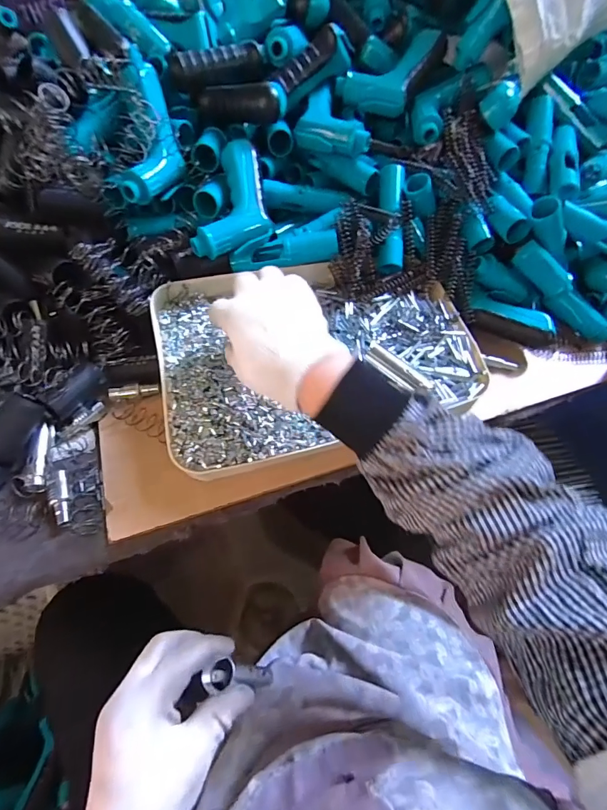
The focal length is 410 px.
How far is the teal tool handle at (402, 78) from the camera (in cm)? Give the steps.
Endpoints: (342, 102), (447, 43)
Physical size ~ 14.5 cm
Size in the image = sqrt((447 - 342)**2 + (102 - 43)**2) = 120 px
Depth = focal length * physical size / size in the image = 410 * 14.5 / 120 = 49.5 cm
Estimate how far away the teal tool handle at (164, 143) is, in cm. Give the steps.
Endpoints: (154, 67), (129, 203)
Physical size ~ 14.6 cm
Size in the image = sqrt((154 - 129)**2 + (203 - 67)**2) = 138 px
Depth = focal length * physical size / size in the image = 410 * 14.6 / 138 = 43.4 cm
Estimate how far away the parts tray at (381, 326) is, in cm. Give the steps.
Endpoints: (162, 402), (478, 347)
Physical size ~ 34.2 cm
Size in the image = sqrt((478 - 162)**2 + (402 - 347)**2) = 321 px
Depth = focal length * physical size / size in the image = 410 * 34.2 / 321 = 43.7 cm
